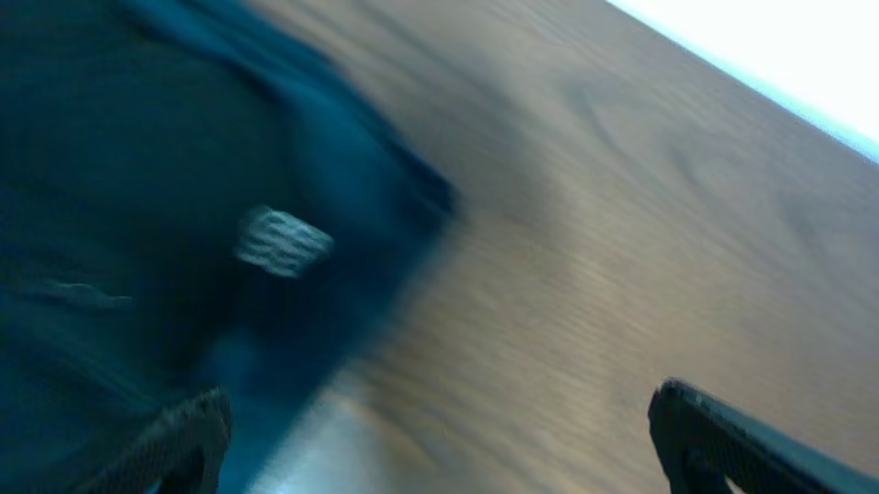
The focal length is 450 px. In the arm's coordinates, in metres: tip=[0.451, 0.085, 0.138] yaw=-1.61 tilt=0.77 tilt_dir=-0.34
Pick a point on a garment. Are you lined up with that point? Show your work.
Garment: at (124, 217)
Where the gripper would land if lowered straight down: (361, 384)
Gap right in the picture ≈ -0.120 m
Gap up in the picture ≈ 0.077 m
Picture right, in the arm's axes = (cos(yaw), sin(yaw)) = (cos(-1.61), sin(-1.61)) = (-0.039, -0.999)
Picture up, in the arm's axes = (-sin(yaw), cos(yaw)) = (0.999, -0.039)
Move = gap right * picture right + gap up * picture up = -0.120 * (-0.039, -0.999) + 0.077 * (0.999, -0.039) = (0.082, 0.117) m
New position = tip + move = (0.451, 0.085) + (0.082, 0.117) = (0.533, 0.202) m
Length of the move = sqrt(0.082^2 + 0.117^2) = 0.143 m
Lined up (within 0.02 m)? 0.143 >= 0.02, so no
